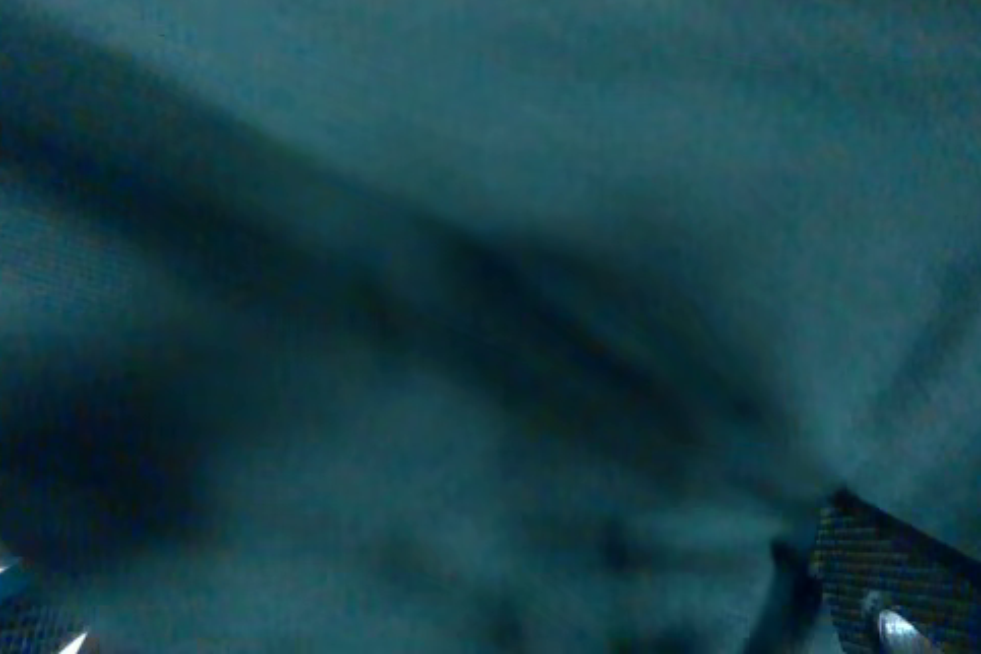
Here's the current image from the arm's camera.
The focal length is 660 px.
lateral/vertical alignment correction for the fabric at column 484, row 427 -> 0.4 cm left; 1.8 cm up
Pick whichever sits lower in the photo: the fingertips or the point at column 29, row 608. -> the point at column 29, row 608
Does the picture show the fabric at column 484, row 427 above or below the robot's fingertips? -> above
